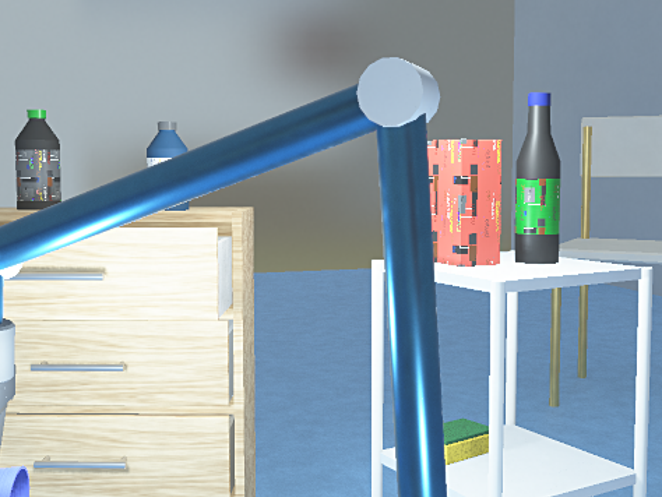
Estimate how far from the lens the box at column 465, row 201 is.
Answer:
111.6 centimetres
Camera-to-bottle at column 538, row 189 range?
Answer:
114.5 centimetres
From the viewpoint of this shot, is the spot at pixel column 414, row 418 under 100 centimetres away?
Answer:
Yes
